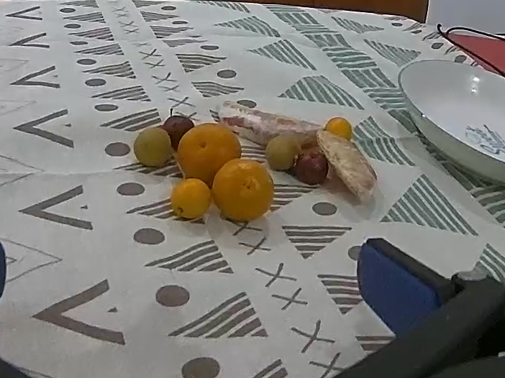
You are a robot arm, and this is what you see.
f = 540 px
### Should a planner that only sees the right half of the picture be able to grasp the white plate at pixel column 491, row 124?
yes

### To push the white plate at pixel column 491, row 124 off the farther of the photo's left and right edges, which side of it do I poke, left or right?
right

